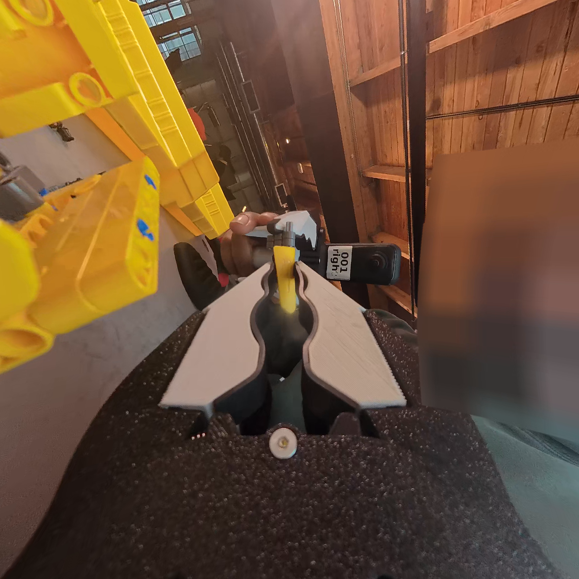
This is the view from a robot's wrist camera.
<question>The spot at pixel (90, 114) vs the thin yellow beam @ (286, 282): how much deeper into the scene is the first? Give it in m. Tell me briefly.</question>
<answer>My estimate is 0.11 m.</answer>
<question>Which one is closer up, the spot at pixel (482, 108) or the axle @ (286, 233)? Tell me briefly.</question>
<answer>The axle @ (286, 233) is nearer the lens.</answer>
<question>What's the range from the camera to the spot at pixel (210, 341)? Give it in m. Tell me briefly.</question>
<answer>I'd say 0.08 m.</answer>
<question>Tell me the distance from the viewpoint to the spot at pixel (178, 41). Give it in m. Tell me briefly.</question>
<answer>That's 4.14 m.</answer>
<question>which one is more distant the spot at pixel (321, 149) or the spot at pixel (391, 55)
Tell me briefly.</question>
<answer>The spot at pixel (321, 149) is more distant.</answer>
